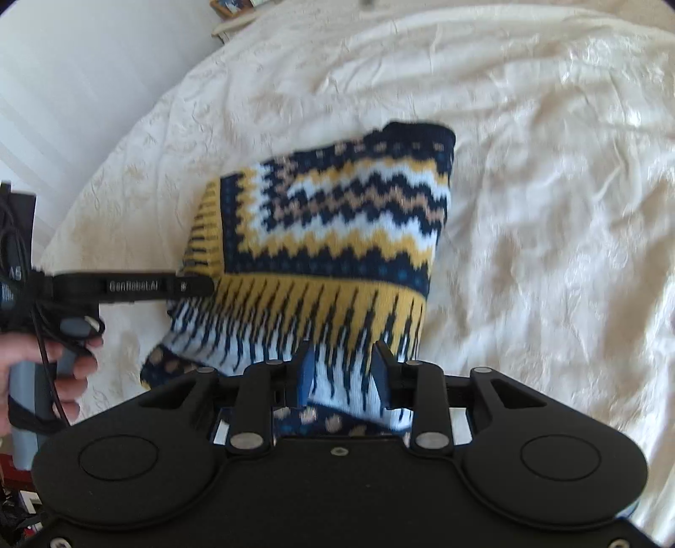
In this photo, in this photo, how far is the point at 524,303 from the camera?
0.19 m

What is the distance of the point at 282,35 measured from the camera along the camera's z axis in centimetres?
54.6

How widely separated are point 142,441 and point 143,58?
161.4 centimetres

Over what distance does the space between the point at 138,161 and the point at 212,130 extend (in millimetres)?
152

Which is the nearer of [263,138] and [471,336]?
[471,336]

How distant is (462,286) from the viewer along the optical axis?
0.20 metres

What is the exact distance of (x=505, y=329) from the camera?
183 millimetres

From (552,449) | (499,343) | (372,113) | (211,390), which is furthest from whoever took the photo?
(372,113)

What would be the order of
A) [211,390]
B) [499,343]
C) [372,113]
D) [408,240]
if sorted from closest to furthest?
1. [211,390]
2. [499,343]
3. [408,240]
4. [372,113]

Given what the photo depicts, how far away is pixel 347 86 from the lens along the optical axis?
13.69 inches

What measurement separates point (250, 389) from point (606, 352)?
219 millimetres

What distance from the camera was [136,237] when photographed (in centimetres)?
35.2

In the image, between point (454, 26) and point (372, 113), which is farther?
point (454, 26)

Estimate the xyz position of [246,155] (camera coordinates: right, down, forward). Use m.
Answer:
(-0.111, -0.143, 0.339)

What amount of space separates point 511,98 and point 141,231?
48.6cm

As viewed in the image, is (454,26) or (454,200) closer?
(454,200)

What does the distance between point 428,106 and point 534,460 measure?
341mm

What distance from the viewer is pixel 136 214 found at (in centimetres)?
37.0

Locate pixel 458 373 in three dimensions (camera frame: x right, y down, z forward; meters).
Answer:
(0.075, 0.061, 0.183)

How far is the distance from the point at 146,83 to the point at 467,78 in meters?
1.42

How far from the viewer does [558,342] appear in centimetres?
16.8

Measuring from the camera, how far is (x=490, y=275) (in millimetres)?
201

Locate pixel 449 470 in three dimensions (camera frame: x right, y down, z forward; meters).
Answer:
(0.020, 0.036, 0.048)
